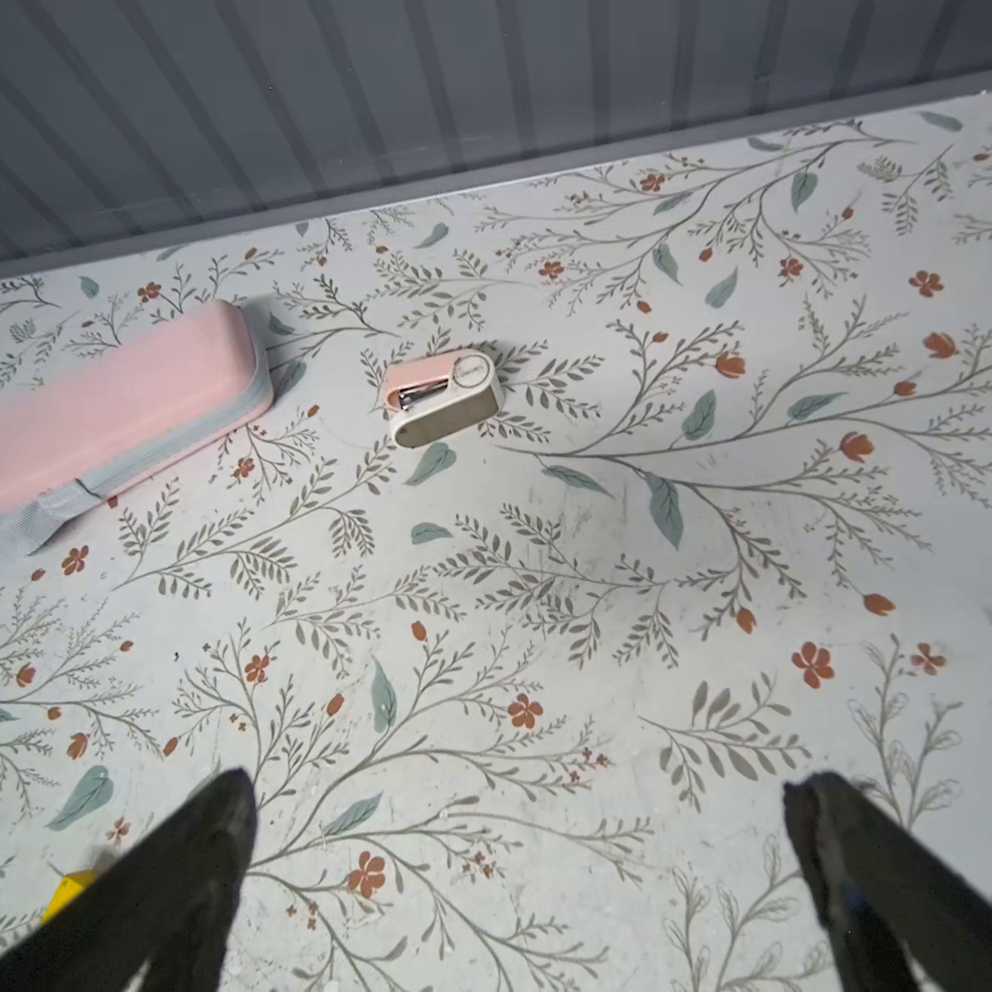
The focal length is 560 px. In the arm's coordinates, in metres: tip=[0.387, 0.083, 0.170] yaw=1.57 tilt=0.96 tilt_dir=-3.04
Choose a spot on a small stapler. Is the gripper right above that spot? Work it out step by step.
Small stapler: pixel (444, 398)
Spot straight below the gripper: (591, 807)
Gap right in the picture ≈ -0.068 m
Gap up in the picture ≈ 0.176 m
Picture right, in the arm's axes = (cos(yaw), sin(yaw)) = (cos(1.57), sin(1.57)) = (0.001, 1.000)
Picture up, in the arm's axes = (-sin(yaw), cos(yaw)) = (-1.000, 0.001)
Move = gap right × picture right + gap up × picture up = -0.068 × (0.001, 1.000) + 0.176 × (-1.000, 0.001) = (-0.176, -0.068) m
New position = tip + move = (0.387, 0.083) + (-0.176, -0.068) = (0.211, 0.015) m
Length of the move = √((-0.176)² + (-0.068)²) = 0.189 m
Lined up (within 0.02 m)? 0.189 ≥ 0.02, so no
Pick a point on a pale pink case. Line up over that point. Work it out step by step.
Pale pink case: pixel (117, 411)
Spot straight below the gripper: (591, 807)
Gap right in the picture ≈ -0.250 m
Gap up in the picture ≈ 0.176 m
Picture right, in the arm's axes = (cos(yaw), sin(yaw)) = (cos(1.57), sin(1.57)) = (0.001, 1.000)
Picture up, in the arm's axes = (-sin(yaw), cos(yaw)) = (-1.000, 0.001)
Move = gap right × picture right + gap up × picture up = -0.250 × (0.001, 1.000) + 0.176 × (-1.000, 0.001) = (-0.176, -0.250) m
New position = tip + move = (0.387, 0.083) + (-0.176, -0.250) = (0.211, -0.167) m
Length of the move = √((-0.176)² + (-0.250)²) = 0.306 m
Lined up to begin with (within 0.02 m)? 0.306 ≥ 0.02, so no
